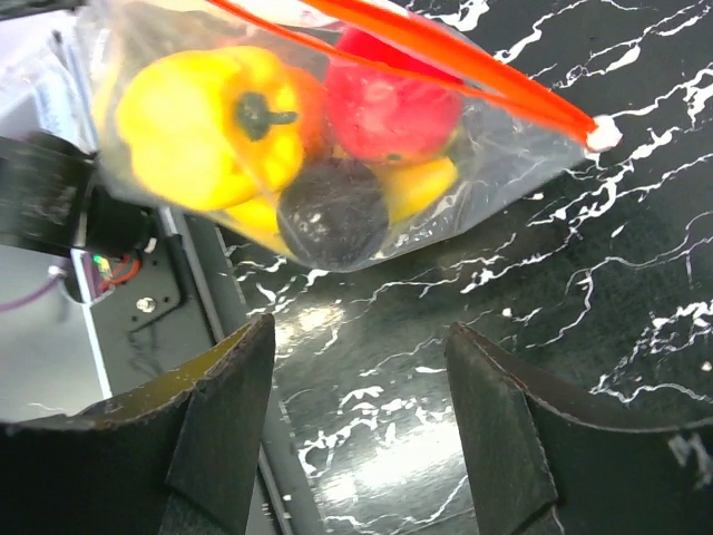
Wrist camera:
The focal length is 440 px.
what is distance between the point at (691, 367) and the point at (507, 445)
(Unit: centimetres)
26.8 centimetres
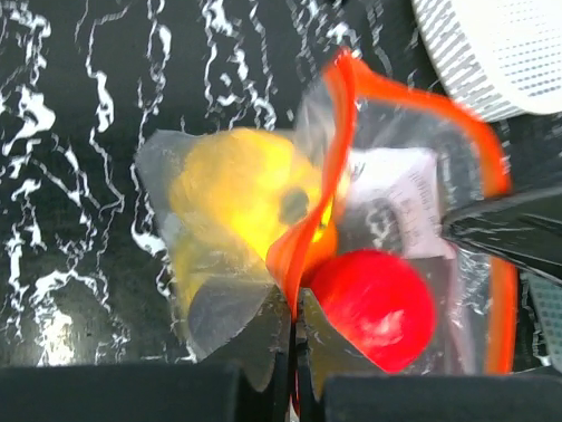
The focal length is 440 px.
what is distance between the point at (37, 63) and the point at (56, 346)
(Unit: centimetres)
23.2 centimetres
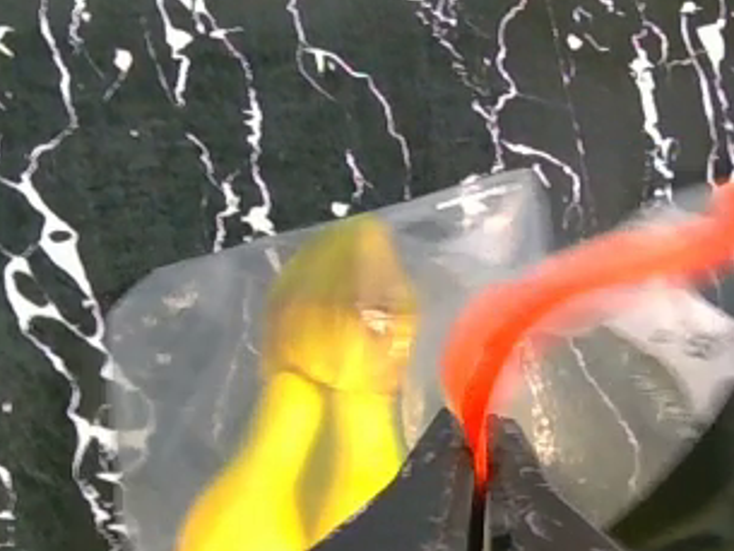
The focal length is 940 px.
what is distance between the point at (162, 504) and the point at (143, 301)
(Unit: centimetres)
6.7 centimetres
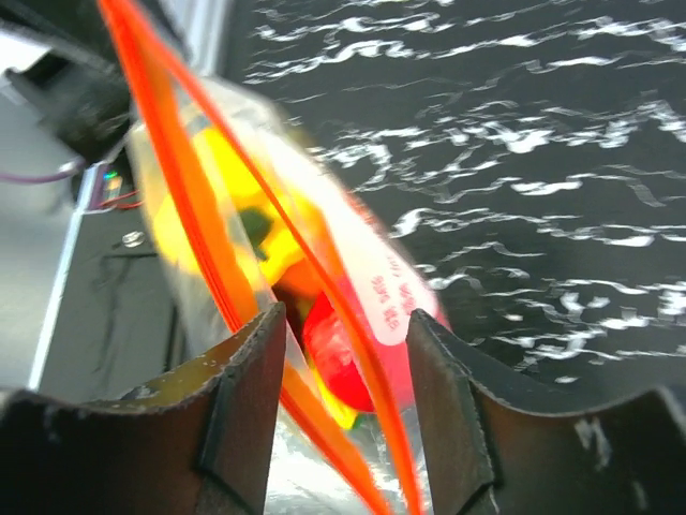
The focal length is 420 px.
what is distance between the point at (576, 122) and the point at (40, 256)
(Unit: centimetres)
54.8 centimetres
